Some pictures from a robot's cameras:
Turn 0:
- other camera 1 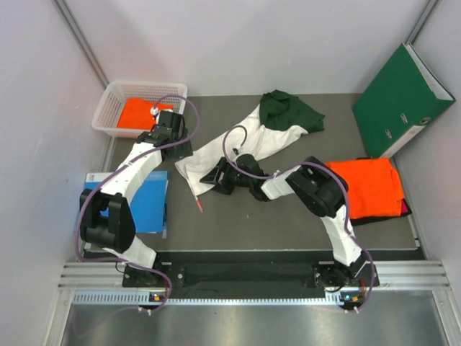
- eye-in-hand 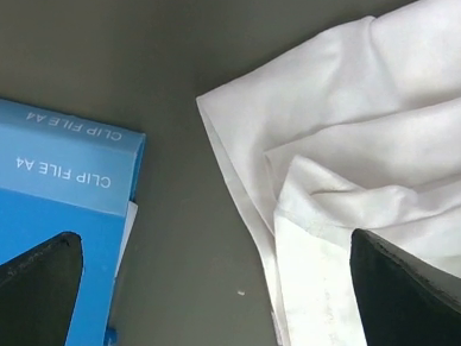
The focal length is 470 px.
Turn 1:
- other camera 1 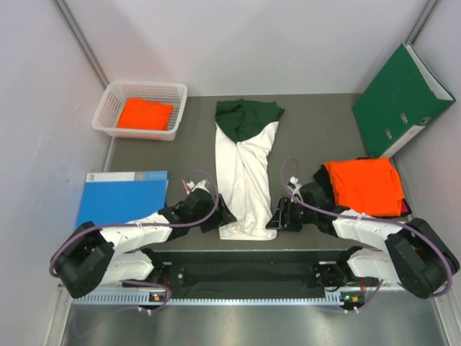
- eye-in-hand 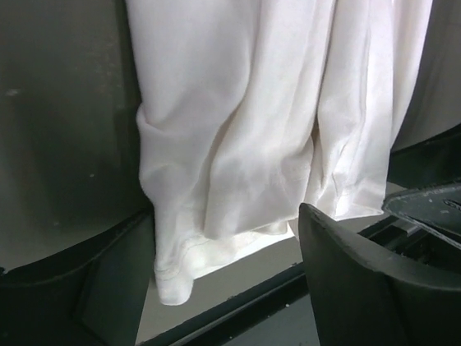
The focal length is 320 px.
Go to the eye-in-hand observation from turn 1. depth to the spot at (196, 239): 6.0 inches
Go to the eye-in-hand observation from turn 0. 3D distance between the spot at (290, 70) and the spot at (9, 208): 6.8 inches
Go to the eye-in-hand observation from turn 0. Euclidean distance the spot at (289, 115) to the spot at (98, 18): 4.5 inches
